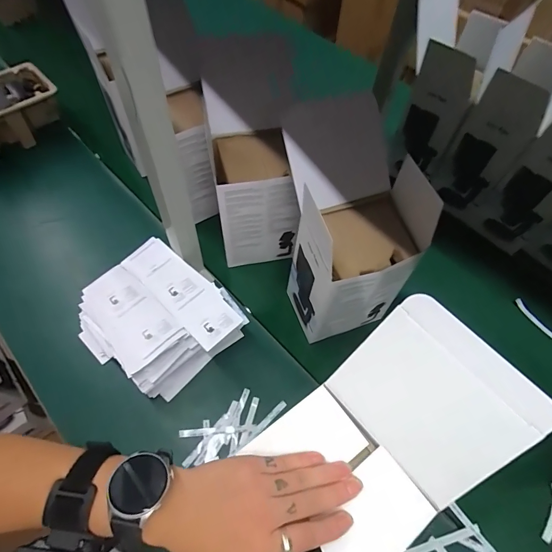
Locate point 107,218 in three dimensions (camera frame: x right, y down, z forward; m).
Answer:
(-0.395, -0.135, 0.844)

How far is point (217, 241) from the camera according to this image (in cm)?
68.3

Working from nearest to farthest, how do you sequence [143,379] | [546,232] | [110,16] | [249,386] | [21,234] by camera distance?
[110,16] → [143,379] → [249,386] → [546,232] → [21,234]

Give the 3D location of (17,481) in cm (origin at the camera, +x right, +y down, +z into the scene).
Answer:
(-20.4, 16.2, 28.4)

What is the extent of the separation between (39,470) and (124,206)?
672mm

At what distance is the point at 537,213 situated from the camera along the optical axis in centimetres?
66.5

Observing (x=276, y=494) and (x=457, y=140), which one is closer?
(x=276, y=494)

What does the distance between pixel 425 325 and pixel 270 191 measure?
1.053 ft

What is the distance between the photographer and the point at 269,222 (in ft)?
2.042

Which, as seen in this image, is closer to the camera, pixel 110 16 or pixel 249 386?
pixel 110 16

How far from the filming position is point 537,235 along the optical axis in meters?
0.696

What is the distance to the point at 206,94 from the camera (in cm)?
62.4

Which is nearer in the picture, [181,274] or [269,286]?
[181,274]

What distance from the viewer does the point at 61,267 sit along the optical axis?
0.810 m

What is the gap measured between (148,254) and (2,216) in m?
0.432

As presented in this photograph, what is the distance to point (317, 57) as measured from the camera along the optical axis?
1.383m

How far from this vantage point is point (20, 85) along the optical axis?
0.862 metres

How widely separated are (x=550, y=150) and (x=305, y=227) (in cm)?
45.2

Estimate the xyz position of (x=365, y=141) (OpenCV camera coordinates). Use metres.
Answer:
(0.134, -0.203, 0.544)

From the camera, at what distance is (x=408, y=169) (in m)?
0.482

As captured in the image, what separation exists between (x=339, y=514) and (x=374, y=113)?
49.6 cm

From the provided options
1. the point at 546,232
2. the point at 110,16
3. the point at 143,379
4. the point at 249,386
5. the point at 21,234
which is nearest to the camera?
the point at 110,16

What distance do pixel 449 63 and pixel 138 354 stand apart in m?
0.711
